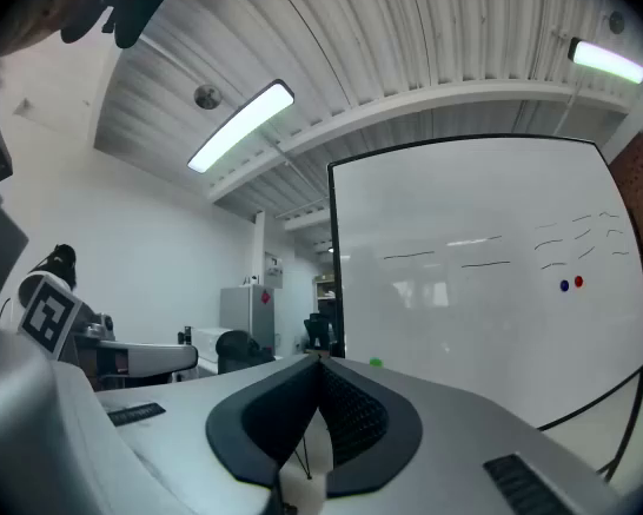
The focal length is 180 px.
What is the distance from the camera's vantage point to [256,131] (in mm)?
1495

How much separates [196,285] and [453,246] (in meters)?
2.718

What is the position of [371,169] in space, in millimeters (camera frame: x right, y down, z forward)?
(166, -296, 552)

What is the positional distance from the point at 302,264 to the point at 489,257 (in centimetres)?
391.1

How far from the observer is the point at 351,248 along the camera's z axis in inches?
20.10

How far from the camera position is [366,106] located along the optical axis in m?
1.416

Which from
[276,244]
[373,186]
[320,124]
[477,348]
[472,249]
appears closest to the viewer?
[477,348]

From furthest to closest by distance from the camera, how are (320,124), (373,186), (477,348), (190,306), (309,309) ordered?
(309,309) > (190,306) > (320,124) > (373,186) > (477,348)

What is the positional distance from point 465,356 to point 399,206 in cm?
43.6

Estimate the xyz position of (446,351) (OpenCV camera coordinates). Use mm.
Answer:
(306, 228, 349)

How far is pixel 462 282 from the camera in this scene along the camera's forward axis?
1.231 ft

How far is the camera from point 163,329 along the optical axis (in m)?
1.624

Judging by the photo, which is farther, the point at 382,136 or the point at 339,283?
the point at 382,136

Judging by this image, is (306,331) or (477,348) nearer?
(477,348)

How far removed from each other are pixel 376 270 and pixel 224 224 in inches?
114.03

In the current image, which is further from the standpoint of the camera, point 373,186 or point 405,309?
point 373,186

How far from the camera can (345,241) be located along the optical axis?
52.3 cm

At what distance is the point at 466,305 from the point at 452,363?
0.147 m

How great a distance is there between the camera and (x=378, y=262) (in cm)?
47.1

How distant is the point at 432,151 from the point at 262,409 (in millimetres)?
710

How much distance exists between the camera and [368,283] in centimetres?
46.9

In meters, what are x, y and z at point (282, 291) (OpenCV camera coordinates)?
(-0.764, 0.659, 3.370)

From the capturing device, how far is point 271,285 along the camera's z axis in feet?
10.281
